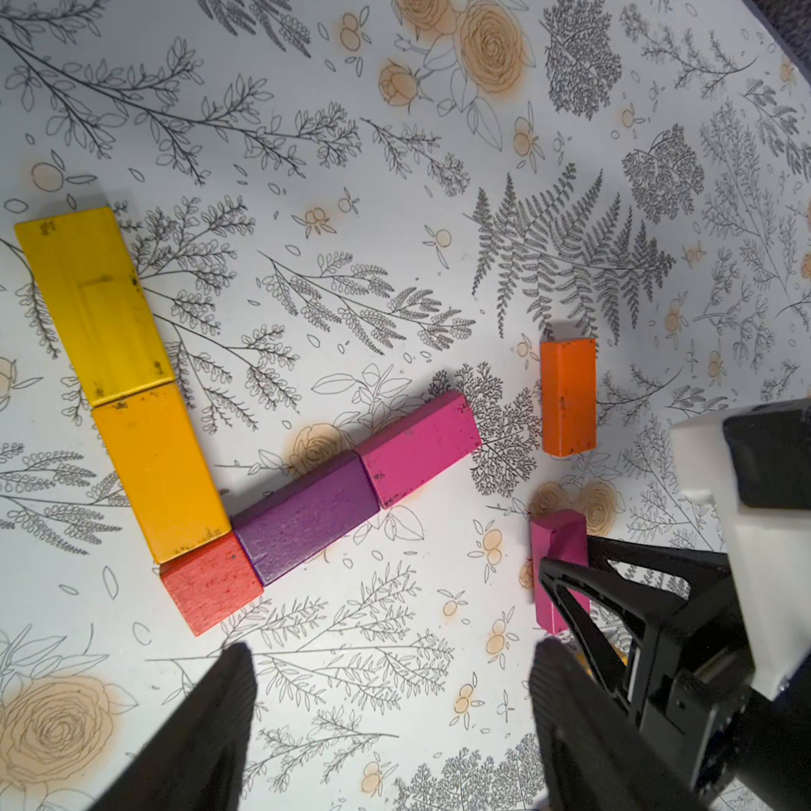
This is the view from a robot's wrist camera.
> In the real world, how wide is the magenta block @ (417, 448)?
~3.2 centimeters
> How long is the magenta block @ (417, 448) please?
~6.0 centimeters
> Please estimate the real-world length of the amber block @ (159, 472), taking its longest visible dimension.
~6.0 centimeters
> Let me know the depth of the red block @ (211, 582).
~18.2 centimeters
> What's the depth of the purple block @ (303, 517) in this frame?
~19.6 centimeters
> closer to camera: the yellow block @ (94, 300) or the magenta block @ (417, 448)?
the yellow block
